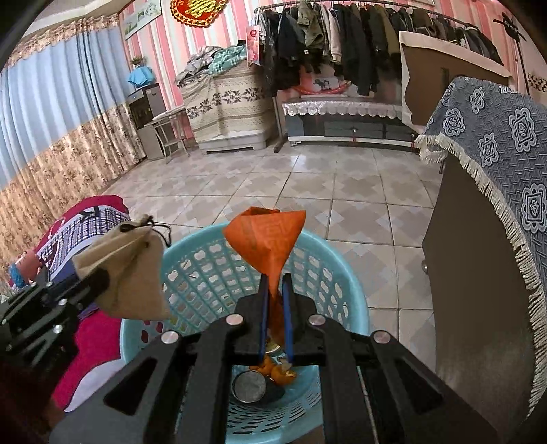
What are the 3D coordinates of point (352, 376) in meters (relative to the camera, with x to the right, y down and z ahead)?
(0.022, 0.043, 0.045)

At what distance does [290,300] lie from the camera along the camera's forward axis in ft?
0.285

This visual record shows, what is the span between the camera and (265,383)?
0.236 metres

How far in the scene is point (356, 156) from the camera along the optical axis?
1.474 metres

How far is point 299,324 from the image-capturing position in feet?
0.242

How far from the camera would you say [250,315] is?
0.261 ft

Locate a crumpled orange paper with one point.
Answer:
(270, 236)

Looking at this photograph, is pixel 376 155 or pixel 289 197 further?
pixel 376 155

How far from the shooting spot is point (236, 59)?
127.8cm

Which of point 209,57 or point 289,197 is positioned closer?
point 289,197

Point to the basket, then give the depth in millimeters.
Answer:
[345, 266], 186 millimeters

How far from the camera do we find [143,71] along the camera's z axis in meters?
1.725

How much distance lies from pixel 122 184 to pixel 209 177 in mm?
1393

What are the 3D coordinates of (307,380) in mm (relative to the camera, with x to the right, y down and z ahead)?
(55, 263, 279)

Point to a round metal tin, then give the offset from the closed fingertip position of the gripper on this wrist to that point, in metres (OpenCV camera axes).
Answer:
[249, 386], offset (-0.038, 0.200, 0.108)

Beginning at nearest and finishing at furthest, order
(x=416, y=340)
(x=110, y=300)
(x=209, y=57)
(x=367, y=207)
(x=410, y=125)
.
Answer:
(x=110, y=300) < (x=416, y=340) < (x=367, y=207) < (x=410, y=125) < (x=209, y=57)

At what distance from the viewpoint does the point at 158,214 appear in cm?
129.7

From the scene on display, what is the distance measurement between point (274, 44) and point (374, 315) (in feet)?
5.596

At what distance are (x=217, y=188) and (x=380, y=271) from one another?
1137mm

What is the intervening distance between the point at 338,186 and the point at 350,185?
0.076 meters
